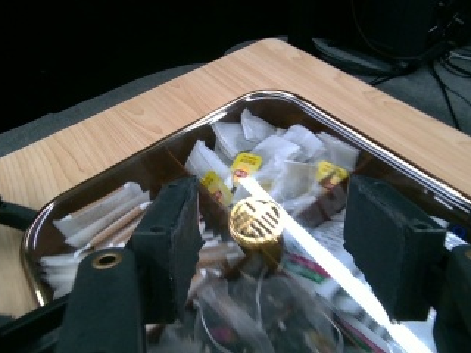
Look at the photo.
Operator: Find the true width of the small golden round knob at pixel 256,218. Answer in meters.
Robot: around 0.030 meters
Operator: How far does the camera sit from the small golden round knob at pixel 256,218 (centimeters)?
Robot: around 19.1 centimeters
